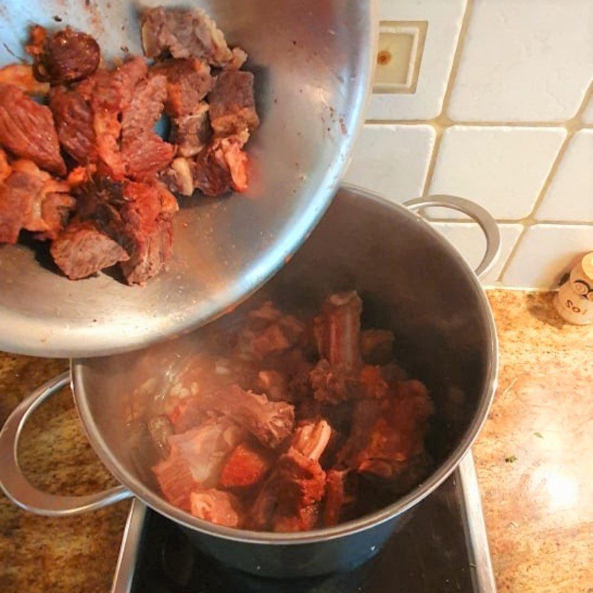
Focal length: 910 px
In this photo, of the point at (368, 4) and the pot handle at (474, 215), the one closer to the camera is the point at (368, 4).
In this photo, of the point at (368, 51) and the point at (408, 183), the one closer to the camera is the point at (368, 51).
In this photo, of the pot rim at (343, 527) and the point at (530, 262), the one closer to the camera is the pot rim at (343, 527).
The camera sees the browned beef chunk at (112, 109) at a depth of 54.7cm.
From the browned beef chunk at (112, 109) to the pot handle at (474, 215) it is 24.5cm.
The segment joining the point at (368, 51) and the pot rim at (343, 527) has a length of 27.2cm.
